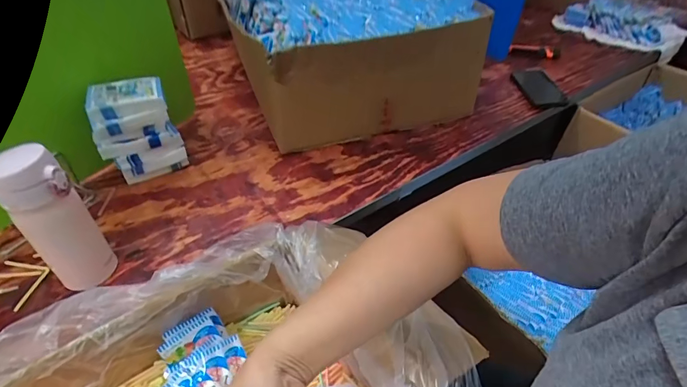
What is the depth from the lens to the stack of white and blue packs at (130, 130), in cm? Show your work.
Edges: (117, 80), (151, 178)
Real span parallel to the image plane ≈ 17.7 cm
Span in the image = √((151 − 117)² + (178 − 80)²) = 104 px
Focal length ≈ 390 px
Depth = focal length × real span ÷ span in the image = 390 × 17.7 ÷ 104 = 66.4 cm
